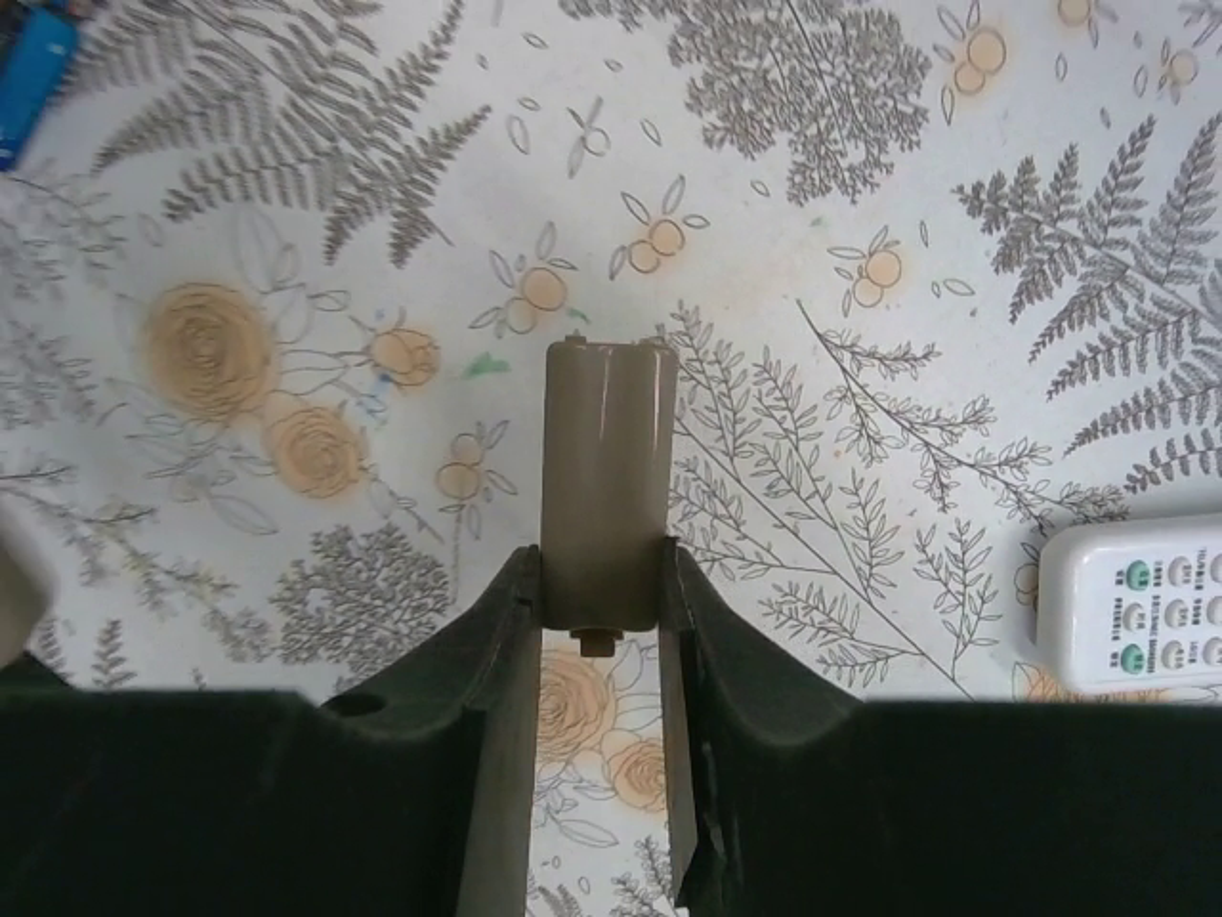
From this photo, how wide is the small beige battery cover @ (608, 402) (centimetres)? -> About 2.3 cm.
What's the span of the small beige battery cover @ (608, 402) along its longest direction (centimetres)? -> About 6.2 cm.
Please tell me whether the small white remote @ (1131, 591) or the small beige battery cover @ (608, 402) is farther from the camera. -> The small white remote.
